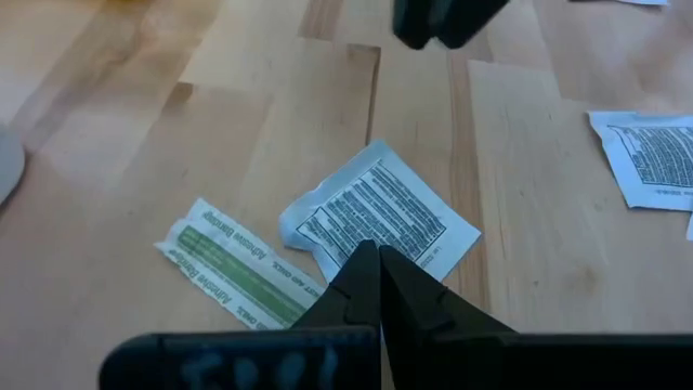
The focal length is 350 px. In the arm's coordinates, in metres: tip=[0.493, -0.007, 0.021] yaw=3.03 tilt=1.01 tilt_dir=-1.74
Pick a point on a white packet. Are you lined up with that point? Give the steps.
White packet: pixel (378, 217)
Where the gripper would land if it went straight down: (380, 264)
Gap right in the image ~ 0.000 m
Gap up in the image ~ 0.017 m
Image right, in the arm's axes = (cos(yaw), sin(yaw)) = (cos(3.03), sin(3.03)) = (-0.994, 0.111)
Image up, in the arm's axes = (-sin(yaw), cos(yaw)) = (-0.111, -0.994)
Move = gap right * image right + gap up * image up = 0.000 * (-0.994, 0.111) + 0.017 * (-0.111, -0.994) = (-0.002, -0.017) m
Goal = tip + move = (0.493, -0.007) + (-0.002, -0.017) = (0.491, -0.024) m
Length of the move = sqrt((-0.002)**2 + (-0.017)**2) = 0.017 m
Lined up (within 0.02 m)? 0.017 < 0.02, so yes
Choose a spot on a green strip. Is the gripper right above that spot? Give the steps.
Green strip: pixel (234, 265)
Where the gripper would land if it went straight down: (380, 264)
Gap right in the image ~ -0.046 m
Gap up in the image ~ -0.002 m
Image right, in the arm's axes = (cos(yaw), sin(yaw)) = (cos(3.03), sin(3.03)) = (-0.994, 0.111)
Image up, in the arm's axes = (-sin(yaw), cos(yaw)) = (-0.111, -0.994)
Move = gap right * image right + gap up * image up = -0.046 * (-0.994, 0.111) + (-0.002) * (-0.111, -0.994) = (0.046, -0.003) m
Goal = tip + move = (0.493, -0.007) + (0.046, -0.003) = (0.539, -0.010) m
Length of the move = sqrt(0.046**2 + (-0.003)**2) = 0.046 m
Lined up (within 0.02 m)? 0.046 >= 0.02, so no
